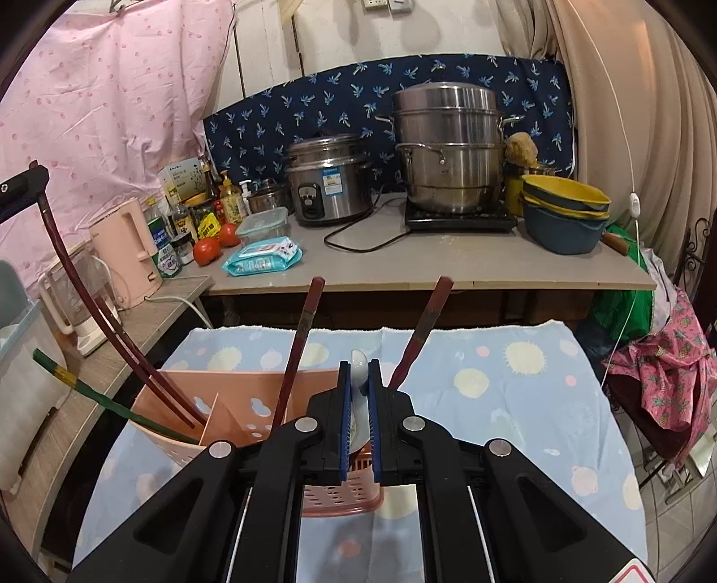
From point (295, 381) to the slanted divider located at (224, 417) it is 82 millimetres.
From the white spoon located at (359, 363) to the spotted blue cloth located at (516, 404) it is 264 millimetres.
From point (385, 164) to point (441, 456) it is 1033 millimetres.
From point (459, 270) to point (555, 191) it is 406 millimetres.
